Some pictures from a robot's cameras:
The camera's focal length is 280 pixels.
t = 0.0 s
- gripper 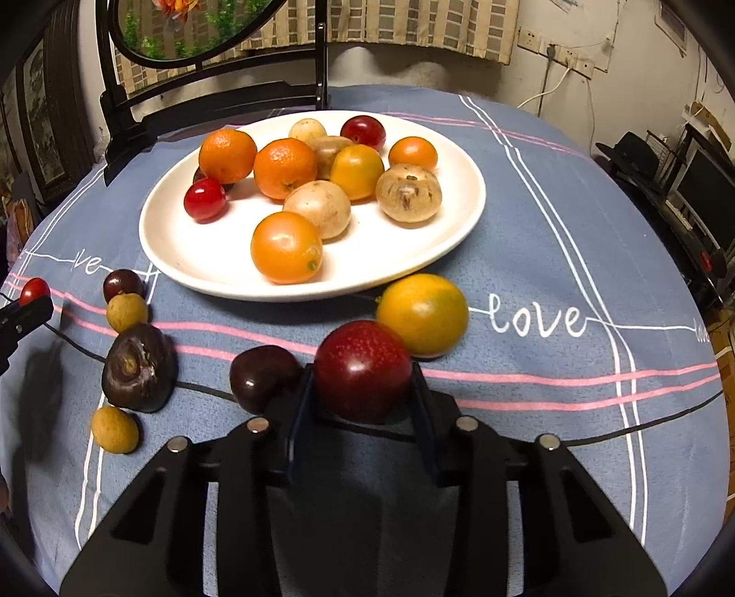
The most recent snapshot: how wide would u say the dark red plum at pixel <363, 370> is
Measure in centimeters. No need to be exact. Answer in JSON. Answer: {"value_cm": 4}
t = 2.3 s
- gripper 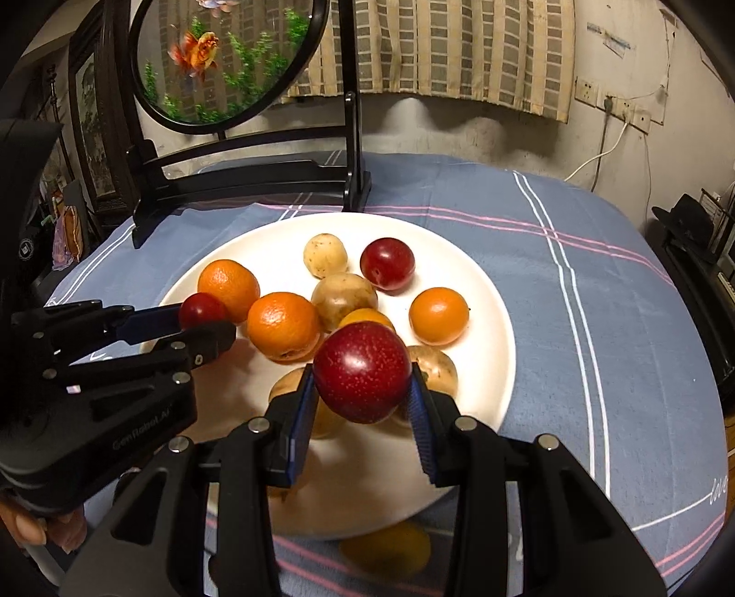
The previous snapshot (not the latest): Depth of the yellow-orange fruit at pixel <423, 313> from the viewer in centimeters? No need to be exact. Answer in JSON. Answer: {"value_cm": 11}
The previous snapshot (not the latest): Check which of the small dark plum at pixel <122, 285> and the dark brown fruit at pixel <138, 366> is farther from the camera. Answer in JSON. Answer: {"value": "small dark plum"}
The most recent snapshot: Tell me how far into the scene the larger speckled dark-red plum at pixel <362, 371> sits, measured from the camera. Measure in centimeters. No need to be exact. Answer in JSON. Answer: {"value_cm": 9}
